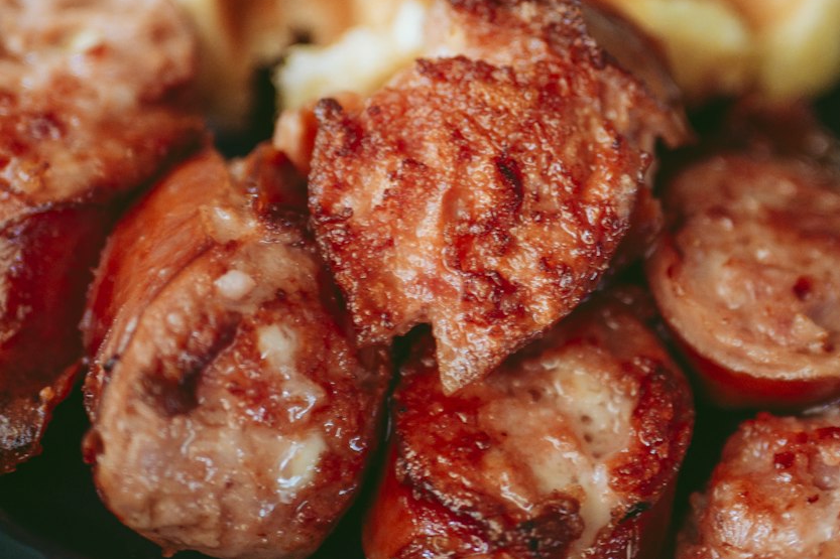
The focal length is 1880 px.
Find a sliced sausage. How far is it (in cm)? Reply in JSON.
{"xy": [496, 171], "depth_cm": 15.2}
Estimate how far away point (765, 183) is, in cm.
17.0
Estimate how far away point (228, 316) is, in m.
0.146
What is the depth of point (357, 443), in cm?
15.0
